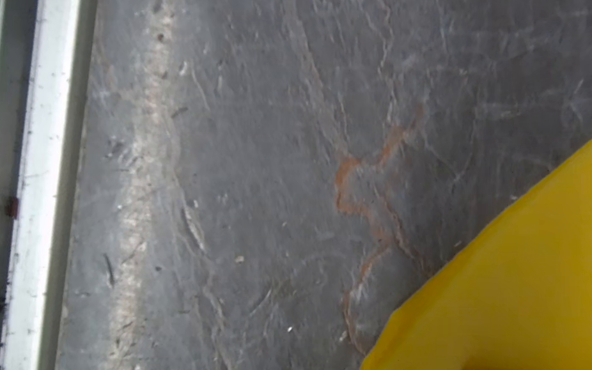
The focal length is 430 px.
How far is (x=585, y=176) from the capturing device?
11.3 cm

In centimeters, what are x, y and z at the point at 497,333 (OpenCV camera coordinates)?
(5.6, 3.9, 11.0)

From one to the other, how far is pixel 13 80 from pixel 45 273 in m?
0.044

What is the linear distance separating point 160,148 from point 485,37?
8.9cm

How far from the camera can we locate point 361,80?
115 millimetres

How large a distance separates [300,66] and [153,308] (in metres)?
0.069

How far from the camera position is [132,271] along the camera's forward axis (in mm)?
113

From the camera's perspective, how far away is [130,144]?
0.114 meters

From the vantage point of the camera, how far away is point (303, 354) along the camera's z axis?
112 millimetres

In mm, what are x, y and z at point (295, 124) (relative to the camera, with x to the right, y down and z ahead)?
(1, -14, 114)

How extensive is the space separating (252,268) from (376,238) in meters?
0.034

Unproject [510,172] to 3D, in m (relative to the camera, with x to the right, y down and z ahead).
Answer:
(0.060, -0.003, 0.114)

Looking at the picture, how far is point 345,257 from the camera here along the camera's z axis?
113 mm

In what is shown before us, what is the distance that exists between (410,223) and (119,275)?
7.6 cm

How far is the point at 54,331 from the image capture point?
112mm

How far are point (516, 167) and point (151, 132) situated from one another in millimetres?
97

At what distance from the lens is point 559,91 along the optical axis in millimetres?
115

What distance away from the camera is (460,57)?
115mm
